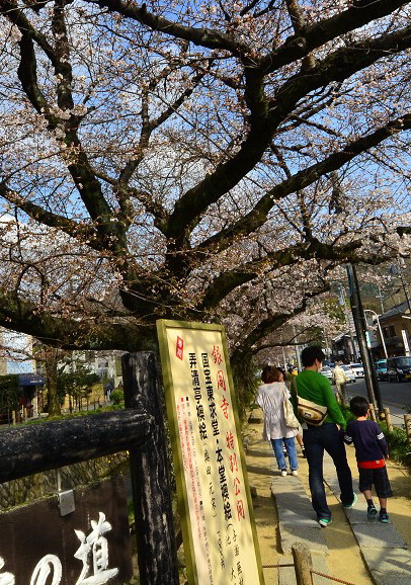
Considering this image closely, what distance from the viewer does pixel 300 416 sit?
7.48 meters

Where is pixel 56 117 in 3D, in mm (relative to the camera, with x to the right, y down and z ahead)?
(-2081, -2438, 6437)

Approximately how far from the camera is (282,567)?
612 centimetres

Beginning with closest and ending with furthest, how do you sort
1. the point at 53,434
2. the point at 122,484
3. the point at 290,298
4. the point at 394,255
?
the point at 53,434, the point at 122,484, the point at 394,255, the point at 290,298

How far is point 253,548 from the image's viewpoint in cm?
361

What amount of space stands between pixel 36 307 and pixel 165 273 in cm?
182

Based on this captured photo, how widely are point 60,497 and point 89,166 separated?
5.62 meters

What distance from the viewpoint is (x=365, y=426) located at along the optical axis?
7359 millimetres

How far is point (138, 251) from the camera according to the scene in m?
7.77

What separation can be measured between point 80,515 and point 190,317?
17.6 feet

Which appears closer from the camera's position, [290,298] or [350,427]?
[350,427]

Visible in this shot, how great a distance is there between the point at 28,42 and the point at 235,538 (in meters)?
5.97

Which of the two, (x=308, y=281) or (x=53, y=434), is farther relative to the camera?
(x=308, y=281)

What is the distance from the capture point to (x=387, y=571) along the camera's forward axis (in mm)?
6006

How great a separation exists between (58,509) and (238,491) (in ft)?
5.99

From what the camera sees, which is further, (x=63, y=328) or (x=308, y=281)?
(x=308, y=281)

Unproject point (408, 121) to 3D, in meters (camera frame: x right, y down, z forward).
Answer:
(2.61, -2.24, 6.57)

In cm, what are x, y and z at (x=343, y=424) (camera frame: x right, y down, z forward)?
(196, 189, 747)

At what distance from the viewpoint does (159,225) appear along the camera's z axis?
301 inches

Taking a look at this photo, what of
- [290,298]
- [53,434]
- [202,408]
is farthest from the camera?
[290,298]

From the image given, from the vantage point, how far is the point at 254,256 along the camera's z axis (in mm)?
10542

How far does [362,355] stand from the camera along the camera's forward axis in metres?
17.4

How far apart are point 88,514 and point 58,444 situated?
1.71 feet
